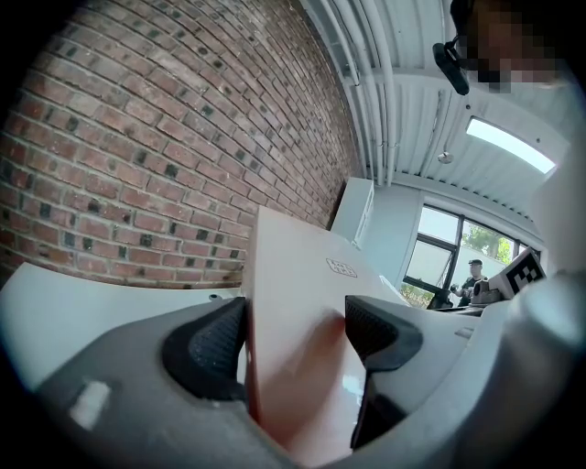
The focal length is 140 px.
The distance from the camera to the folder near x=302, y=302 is 9.2 centimeters.
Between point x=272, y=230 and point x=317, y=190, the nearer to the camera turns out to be point x=272, y=230.
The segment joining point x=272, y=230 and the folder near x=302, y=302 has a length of 6.5 centimeters.
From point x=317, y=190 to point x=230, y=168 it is 71.3 centimeters.
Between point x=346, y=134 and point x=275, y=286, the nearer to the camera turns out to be point x=275, y=286.
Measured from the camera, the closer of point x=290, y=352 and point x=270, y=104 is point x=290, y=352.
